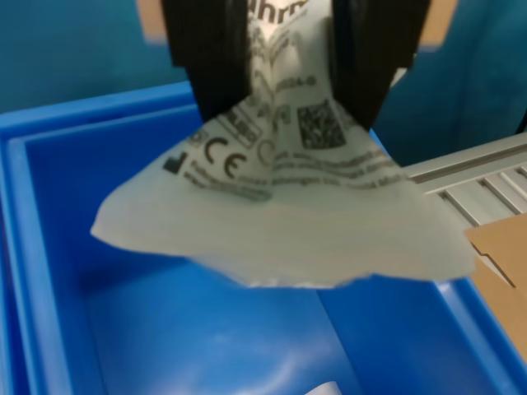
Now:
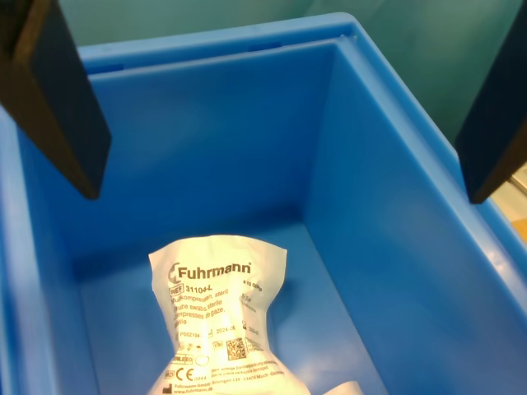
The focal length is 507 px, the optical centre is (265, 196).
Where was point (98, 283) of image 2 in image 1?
[103, 294]
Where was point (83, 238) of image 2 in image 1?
[89, 255]
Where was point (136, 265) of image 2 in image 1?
[137, 277]
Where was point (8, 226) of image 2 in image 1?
[29, 267]
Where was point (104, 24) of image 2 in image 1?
[101, 52]
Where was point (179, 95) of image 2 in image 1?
[172, 135]
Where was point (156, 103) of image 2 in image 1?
[152, 142]
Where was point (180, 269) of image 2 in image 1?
moved
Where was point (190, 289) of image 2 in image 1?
moved
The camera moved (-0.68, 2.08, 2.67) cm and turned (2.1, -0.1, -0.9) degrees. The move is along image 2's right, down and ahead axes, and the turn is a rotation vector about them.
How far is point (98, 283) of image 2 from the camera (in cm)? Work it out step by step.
Same point in image 1: (103, 294)
Lens distortion: small
Without the rotation = (103, 294) rotated by (-2.1, 0.1, 0.9) degrees = (101, 311)
Shift in y = 311 - 283 = 28 px
Pixels from centre = 311 - 196 = 115 px
Depth = (focal length × move down - pixels from centre × move ahead) / shift = (507 × 2.08 - 115 × 2.67) / 28 = (1054.56 - 307.05) / 28 = 747.51 / 28 = 26.7 cm
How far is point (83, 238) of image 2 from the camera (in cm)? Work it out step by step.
Same point in image 1: (89, 255)
Lens distortion: small
Without the rotation = (89, 255) rotated by (-2.1, 0.1, 0.9) degrees = (88, 271)
Shift in y = 271 - 238 = 33 px
Pixels from centre = 271 - 196 = 75 px
Depth = (focal length × move down - pixels from centre × move ahead) / shift = (507 × 2.08 - 75 × 2.67) / 33 = (1054.56 - 200.25) / 33 = 854.31 / 33 = 25.9 cm
